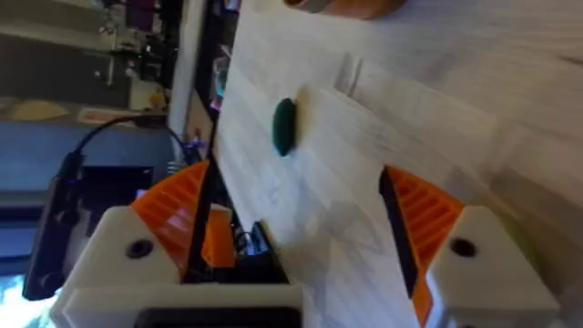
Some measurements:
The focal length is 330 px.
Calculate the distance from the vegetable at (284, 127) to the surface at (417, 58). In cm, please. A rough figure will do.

approx. 25 cm

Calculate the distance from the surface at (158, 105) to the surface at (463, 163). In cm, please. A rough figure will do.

approx. 580 cm

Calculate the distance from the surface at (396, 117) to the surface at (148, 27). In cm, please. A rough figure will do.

approx. 590 cm

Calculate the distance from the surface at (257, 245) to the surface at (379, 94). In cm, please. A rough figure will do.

approx. 38 cm

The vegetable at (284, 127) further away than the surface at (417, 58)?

yes

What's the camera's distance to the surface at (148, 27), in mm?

approx. 5295 mm

